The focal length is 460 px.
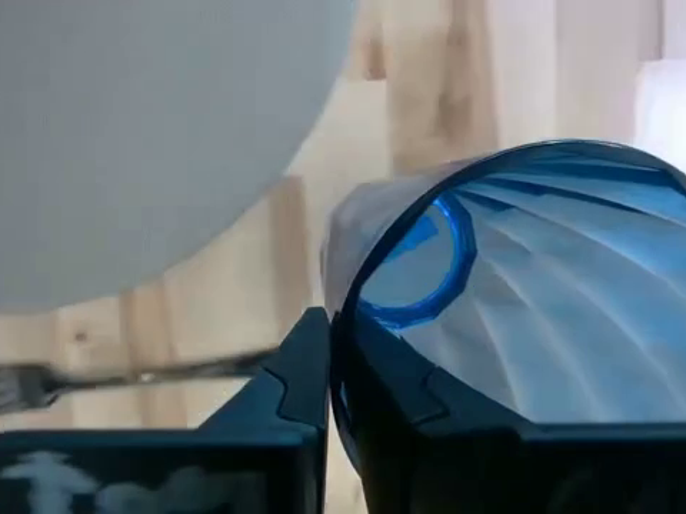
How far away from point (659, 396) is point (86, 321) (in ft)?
0.77

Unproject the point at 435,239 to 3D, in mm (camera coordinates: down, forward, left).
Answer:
(-6, 160, -30)

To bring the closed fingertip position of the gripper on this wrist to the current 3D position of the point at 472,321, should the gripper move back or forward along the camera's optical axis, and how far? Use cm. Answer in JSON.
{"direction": "forward", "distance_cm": 4.2}

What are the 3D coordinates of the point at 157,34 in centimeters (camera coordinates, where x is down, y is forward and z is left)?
(-10.5, 21.0, 8.7)

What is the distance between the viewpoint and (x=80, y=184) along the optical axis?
0.702ft

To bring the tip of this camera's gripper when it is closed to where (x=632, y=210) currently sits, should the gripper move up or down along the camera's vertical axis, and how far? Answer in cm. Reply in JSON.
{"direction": "up", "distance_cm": 3.1}

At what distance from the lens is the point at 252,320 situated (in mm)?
239

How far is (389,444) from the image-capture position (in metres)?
0.07

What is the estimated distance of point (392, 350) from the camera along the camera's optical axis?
85mm

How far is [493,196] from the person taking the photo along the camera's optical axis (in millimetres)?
152

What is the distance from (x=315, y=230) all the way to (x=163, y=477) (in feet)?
0.67

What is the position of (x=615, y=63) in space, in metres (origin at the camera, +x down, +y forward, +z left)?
(-0.099, 0.249, -0.138)

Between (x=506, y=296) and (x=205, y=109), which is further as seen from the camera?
(x=205, y=109)

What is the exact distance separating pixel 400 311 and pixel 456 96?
0.13m

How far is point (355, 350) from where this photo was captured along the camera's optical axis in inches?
3.50

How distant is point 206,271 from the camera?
0.760 feet

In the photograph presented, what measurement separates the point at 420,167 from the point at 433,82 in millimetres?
42

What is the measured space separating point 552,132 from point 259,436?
0.26 meters

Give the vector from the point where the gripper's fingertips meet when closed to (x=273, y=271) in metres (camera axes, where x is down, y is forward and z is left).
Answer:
(-0.010, 0.127, 0.036)

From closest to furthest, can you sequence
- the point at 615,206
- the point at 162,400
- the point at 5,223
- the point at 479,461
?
the point at 479,461, the point at 615,206, the point at 5,223, the point at 162,400

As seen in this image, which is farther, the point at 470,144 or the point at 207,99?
the point at 470,144

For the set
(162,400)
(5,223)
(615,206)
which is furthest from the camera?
(162,400)

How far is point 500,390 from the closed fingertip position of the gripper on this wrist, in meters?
0.06

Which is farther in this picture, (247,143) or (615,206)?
(247,143)

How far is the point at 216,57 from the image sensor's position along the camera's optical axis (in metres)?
0.22

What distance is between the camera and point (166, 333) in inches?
9.18

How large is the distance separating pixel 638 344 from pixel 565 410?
0.03m
